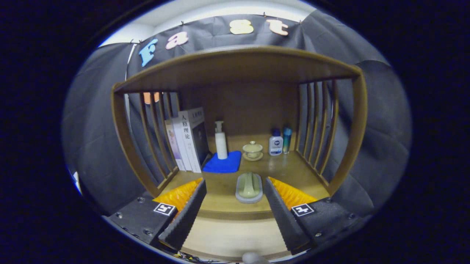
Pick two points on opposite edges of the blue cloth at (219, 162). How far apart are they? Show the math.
Real size ≈ 13.0 cm
Edges: (207, 162), (239, 162)
Size in pixels = 239 - 207 = 32 px
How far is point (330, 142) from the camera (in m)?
0.258
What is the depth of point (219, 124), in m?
0.482
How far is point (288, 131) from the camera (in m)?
0.477
